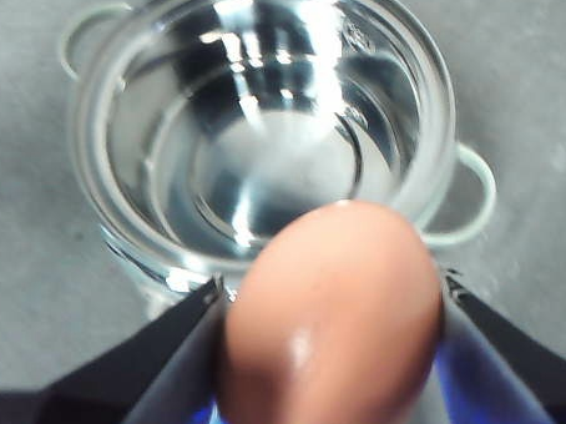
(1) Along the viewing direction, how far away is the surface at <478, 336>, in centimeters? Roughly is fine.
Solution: Around 10 cm.
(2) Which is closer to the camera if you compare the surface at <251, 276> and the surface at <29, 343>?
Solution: Looks like the surface at <251, 276>.
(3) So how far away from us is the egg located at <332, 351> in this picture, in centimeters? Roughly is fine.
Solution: About 10 cm.
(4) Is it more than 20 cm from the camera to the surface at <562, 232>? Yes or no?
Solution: Yes.
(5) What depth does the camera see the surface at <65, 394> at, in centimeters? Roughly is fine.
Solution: That's 8 cm.
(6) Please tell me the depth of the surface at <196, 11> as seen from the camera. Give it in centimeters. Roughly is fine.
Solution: About 39 cm.
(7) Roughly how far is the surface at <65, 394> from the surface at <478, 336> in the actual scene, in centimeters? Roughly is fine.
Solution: Roughly 7 cm.
